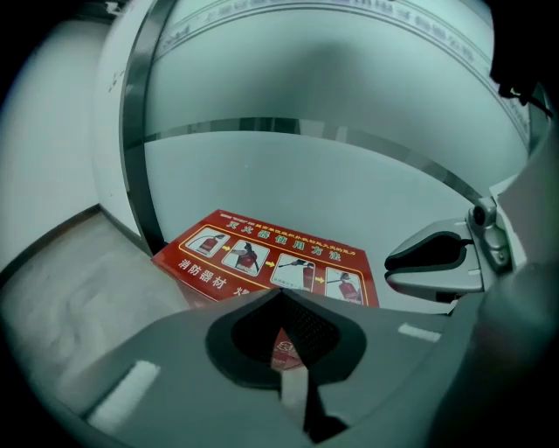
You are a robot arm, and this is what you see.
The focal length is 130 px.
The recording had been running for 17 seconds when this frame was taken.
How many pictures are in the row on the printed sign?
Four pictures

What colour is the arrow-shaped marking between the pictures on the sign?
The arrows between the pictures are yellow.

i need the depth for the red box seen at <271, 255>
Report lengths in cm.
22.0

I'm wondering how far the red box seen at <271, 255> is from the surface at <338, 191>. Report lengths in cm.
24.5

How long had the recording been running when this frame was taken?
The recording had been running for 17 seconds.

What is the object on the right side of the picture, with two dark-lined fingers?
A robot gripper

